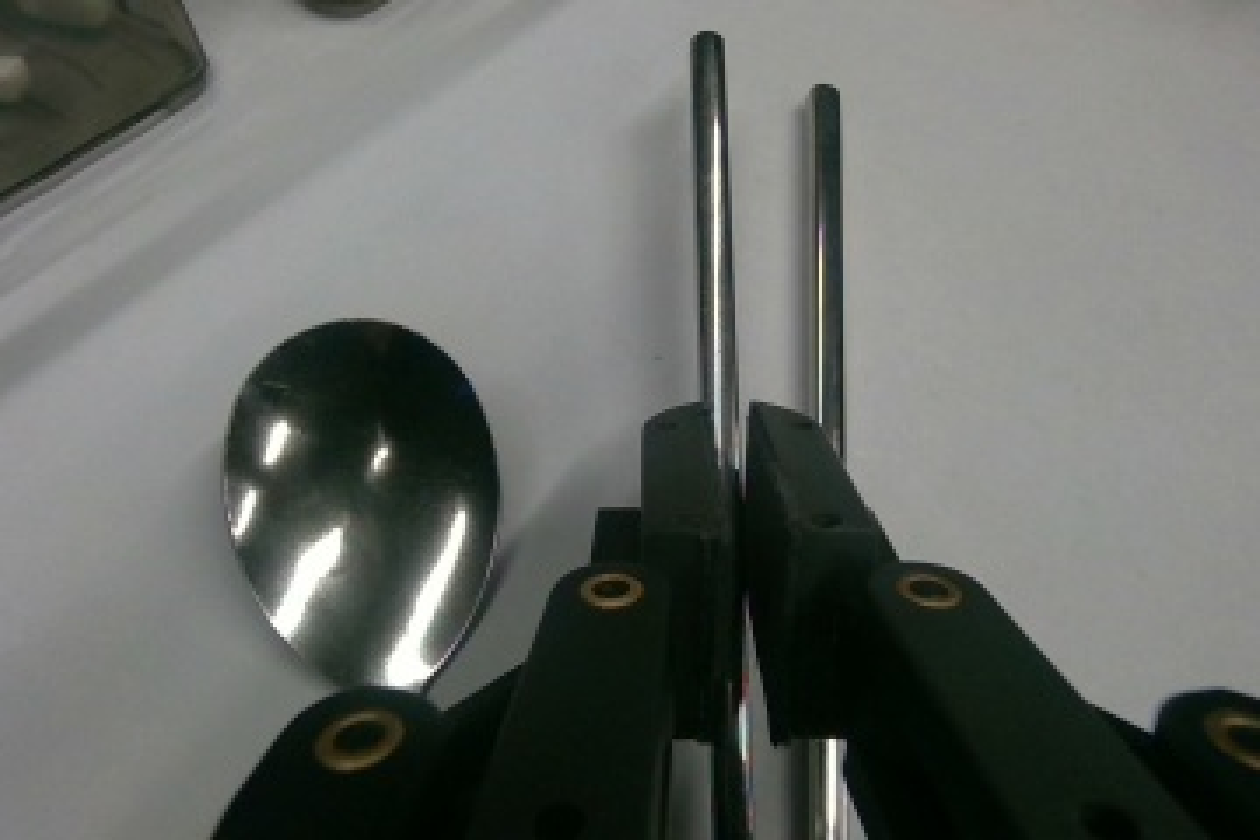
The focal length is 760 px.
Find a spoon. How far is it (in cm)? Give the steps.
Position in the image: (362, 463)
Edge pixels: (225, 505), (495, 505)
Size in pixels = 495 - 225 = 270 px
True size ≈ 3.5 cm
Depth = focal length · true size / size in pixels = 760 · 3.5 / 270 = 9.9 cm
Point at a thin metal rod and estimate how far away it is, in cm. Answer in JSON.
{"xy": [824, 131], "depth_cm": 16.5}
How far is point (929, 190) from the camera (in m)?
0.165
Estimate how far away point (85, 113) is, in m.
0.134
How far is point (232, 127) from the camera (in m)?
0.148
